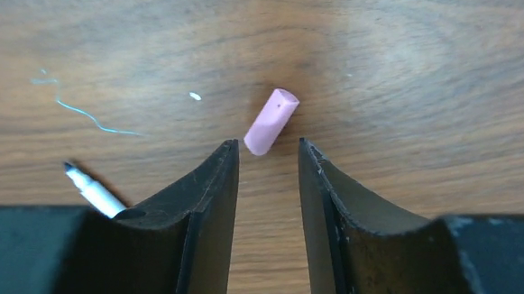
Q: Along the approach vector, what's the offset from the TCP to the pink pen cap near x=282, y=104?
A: 0.7in
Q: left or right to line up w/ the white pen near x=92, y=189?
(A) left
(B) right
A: A
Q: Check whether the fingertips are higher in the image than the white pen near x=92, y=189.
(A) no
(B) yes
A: B
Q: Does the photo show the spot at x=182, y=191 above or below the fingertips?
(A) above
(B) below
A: B
